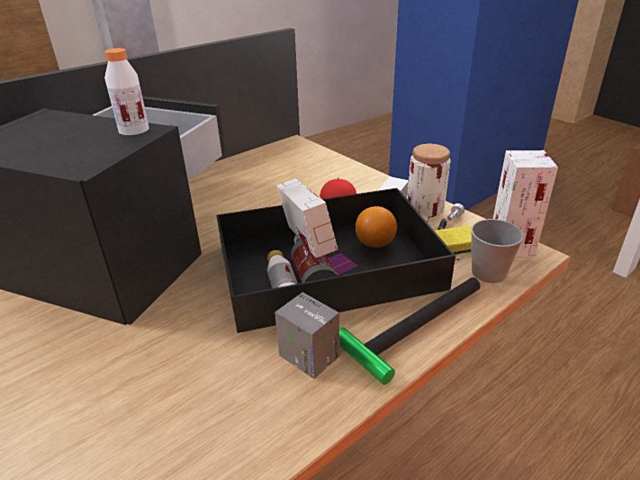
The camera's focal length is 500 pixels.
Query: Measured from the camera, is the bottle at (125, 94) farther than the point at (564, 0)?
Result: no
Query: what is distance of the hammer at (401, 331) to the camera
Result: 30.6 inches from the camera.
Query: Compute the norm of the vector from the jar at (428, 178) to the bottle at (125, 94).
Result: Approximately 23.5 inches.
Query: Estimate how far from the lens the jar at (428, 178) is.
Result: That's 41.0 inches.
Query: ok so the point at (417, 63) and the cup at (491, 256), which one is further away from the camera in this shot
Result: The farther one is the point at (417, 63).
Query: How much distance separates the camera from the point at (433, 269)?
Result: 33.6 inches.
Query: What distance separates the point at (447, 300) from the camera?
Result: The depth is 32.8 inches.
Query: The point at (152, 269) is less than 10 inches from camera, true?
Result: no
